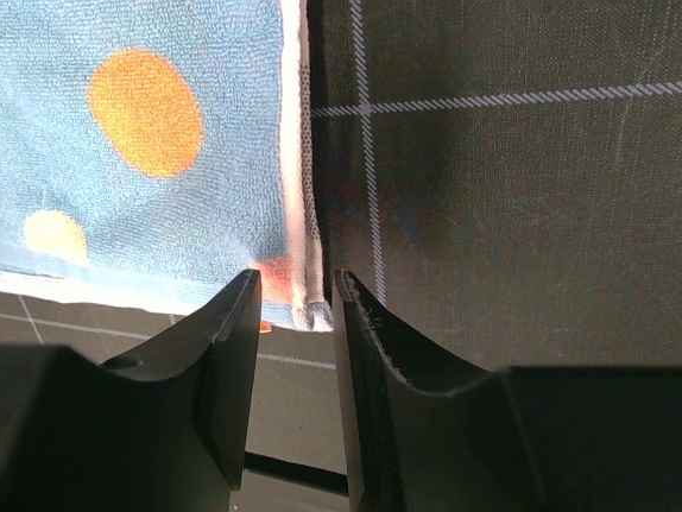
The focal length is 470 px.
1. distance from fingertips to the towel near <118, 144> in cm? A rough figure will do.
9 cm.
